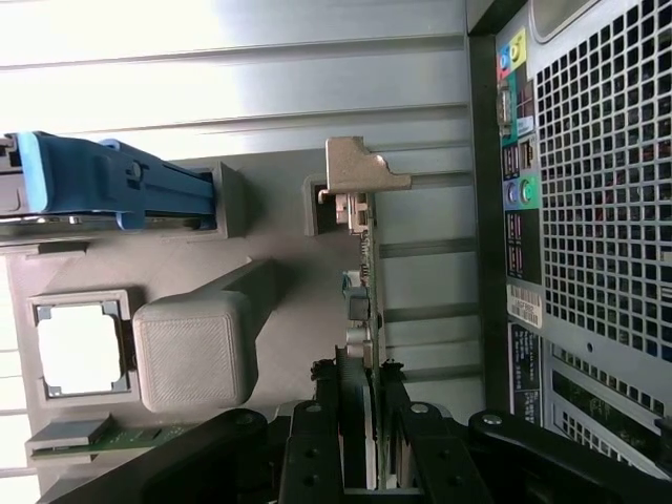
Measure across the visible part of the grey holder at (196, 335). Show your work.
Actual span ≈ 3.2 cm
Edges: (136, 345), (258, 332)
Span in pixels = sqrt((258 - 136)^2 + (345 - 332)^2) = 123 px
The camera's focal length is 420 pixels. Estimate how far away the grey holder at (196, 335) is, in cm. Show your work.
Distance from the camera = focal length * actual span / span in pixels = 420 * 3.2 / 123 = 10.9 cm
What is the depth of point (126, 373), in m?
0.23
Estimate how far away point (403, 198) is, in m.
0.25
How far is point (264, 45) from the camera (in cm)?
23.8
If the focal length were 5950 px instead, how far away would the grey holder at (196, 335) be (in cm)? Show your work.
Distance from the camera = focal length * actual span / span in pixels = 5950 * 3.2 / 123 = 154.8 cm
